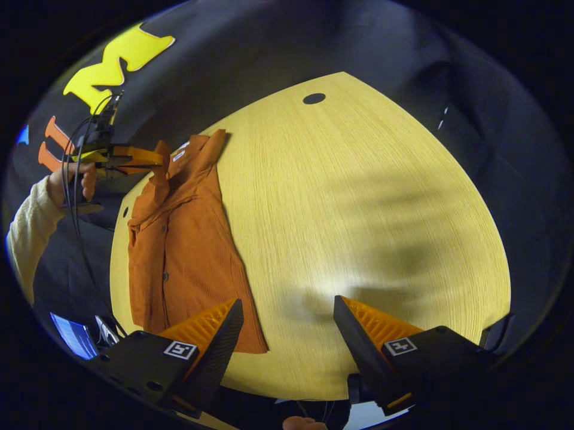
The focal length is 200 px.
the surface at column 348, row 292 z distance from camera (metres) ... 0.18
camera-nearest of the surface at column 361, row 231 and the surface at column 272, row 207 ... surface at column 361, row 231
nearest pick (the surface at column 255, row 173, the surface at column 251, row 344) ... surface at column 251, row 344
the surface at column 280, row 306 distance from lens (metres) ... 0.21
